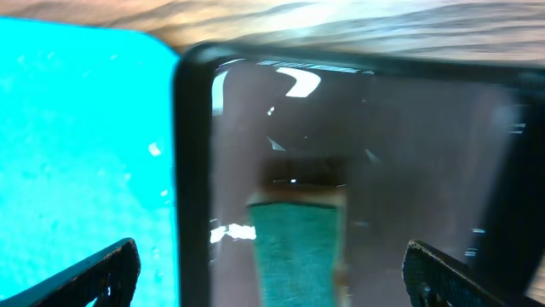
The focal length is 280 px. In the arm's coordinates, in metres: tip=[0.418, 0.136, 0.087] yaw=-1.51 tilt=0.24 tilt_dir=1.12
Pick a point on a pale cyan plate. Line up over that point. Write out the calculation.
Pale cyan plate: at (86, 76)
Going straight down, the gripper lands at: (299, 166)
Gap right in the picture ≈ -0.154 m
Gap up in the picture ≈ 0.052 m
Picture right, in the arm's axes = (cos(yaw), sin(yaw)) = (cos(-1.51), sin(-1.51)) = (0.061, -0.998)
Picture up, in the arm's axes = (-sin(yaw), cos(yaw)) = (0.998, 0.061)
Move = gap right * picture right + gap up * picture up = -0.154 * (0.061, -0.998) + 0.052 * (0.998, 0.061) = (0.043, 0.157) m
Goal = tip + move = (0.418, 0.136) + (0.043, 0.157) = (0.461, 0.293) m
Length of the move = sqrt(0.043^2 + 0.157^2) = 0.163 m
Lined up to begin with (within 0.02 m)? 0.163 >= 0.02, so no
